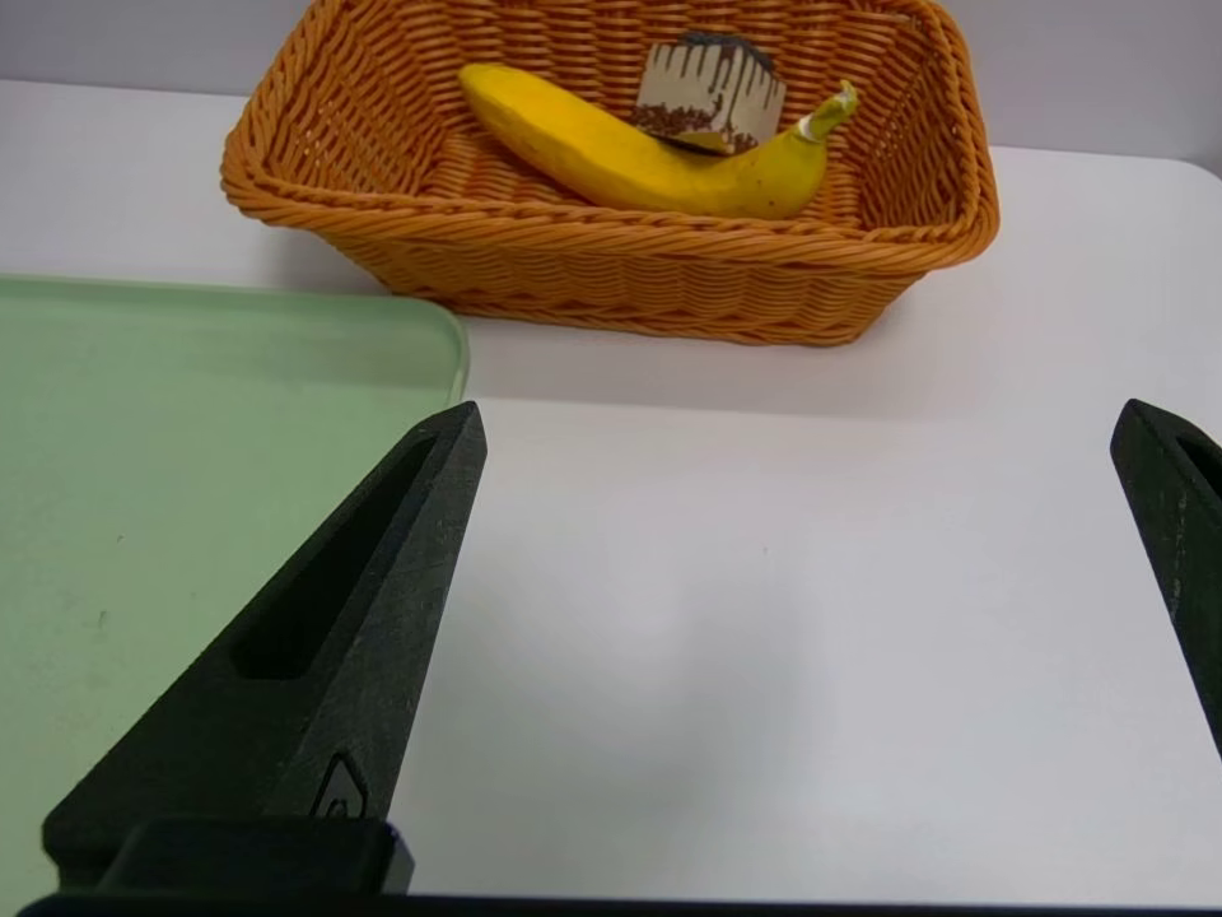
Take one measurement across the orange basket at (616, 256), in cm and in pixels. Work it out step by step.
Real size: about 29.0 cm
Opposite edges: (220, 173), (993, 173)
Apparent size = 993 - 220 = 773 px
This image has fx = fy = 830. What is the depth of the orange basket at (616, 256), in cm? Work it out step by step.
Depth = focal length * real size / apparent size = 830 * 29.0 / 773 = 31.1 cm
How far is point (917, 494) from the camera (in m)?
0.34
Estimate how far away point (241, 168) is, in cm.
30.2
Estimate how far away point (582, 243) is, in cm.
29.7
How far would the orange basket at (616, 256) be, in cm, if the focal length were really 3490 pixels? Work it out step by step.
Depth = focal length * real size / apparent size = 3490 * 29.0 / 773 = 130.9 cm
